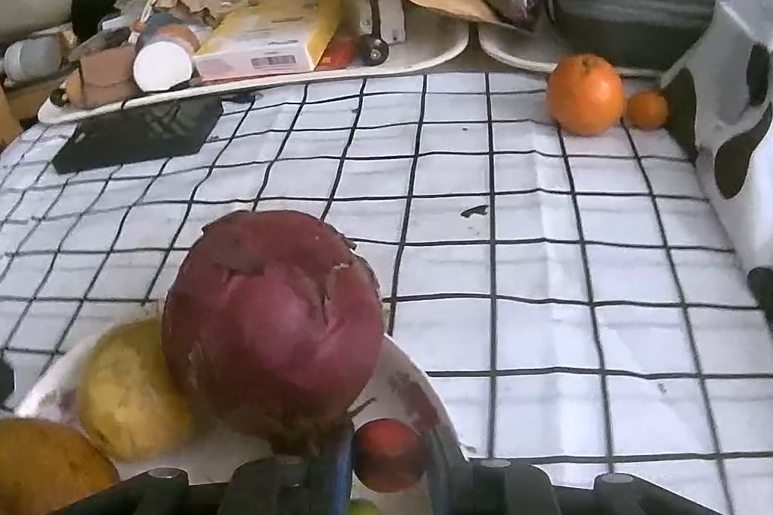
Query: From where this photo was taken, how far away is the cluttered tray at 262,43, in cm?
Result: 42.4 centimetres
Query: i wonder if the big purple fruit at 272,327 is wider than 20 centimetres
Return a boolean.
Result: false
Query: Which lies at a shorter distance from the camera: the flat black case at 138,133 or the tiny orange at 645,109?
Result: the tiny orange
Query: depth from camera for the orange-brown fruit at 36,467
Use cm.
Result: 17.1 centimetres
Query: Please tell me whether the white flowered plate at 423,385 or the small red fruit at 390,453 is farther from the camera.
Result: the white flowered plate
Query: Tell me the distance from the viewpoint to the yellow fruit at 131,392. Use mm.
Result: 185 millimetres
